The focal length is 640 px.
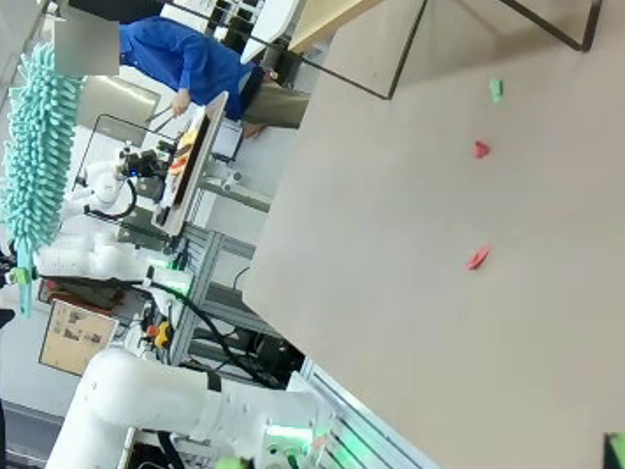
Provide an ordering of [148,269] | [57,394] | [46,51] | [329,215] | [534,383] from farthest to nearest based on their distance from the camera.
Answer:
[57,394] → [148,269] → [329,215] → [46,51] → [534,383]

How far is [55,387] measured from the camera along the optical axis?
520.5 centimetres

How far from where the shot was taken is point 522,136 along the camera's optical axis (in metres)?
0.55

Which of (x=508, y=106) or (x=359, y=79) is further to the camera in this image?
(x=359, y=79)

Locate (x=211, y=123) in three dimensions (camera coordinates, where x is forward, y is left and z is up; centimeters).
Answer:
(227.6, 36.6, 40.2)

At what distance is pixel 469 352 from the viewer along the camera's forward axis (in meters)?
0.52

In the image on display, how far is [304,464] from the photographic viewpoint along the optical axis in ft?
3.25

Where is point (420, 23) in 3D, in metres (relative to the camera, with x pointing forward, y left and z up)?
(0.844, -0.146, 0.292)

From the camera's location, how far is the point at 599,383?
0.38 metres

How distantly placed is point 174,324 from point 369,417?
1517 mm

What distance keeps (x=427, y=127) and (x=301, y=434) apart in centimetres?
54.9

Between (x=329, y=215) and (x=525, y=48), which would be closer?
(x=525, y=48)

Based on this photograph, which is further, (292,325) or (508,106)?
(292,325)

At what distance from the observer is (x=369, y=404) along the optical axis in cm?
63.6

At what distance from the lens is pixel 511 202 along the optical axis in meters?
0.54

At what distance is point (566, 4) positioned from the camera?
54.6cm

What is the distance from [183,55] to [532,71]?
2.17 m

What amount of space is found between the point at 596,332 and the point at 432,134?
36.3 cm

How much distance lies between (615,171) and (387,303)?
1.012 feet

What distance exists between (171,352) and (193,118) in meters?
0.89

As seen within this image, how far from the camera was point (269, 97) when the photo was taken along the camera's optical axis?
2.61m

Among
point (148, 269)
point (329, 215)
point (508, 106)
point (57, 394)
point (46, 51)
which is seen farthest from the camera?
point (57, 394)

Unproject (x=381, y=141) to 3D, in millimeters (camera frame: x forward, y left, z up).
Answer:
(827, -90, 122)
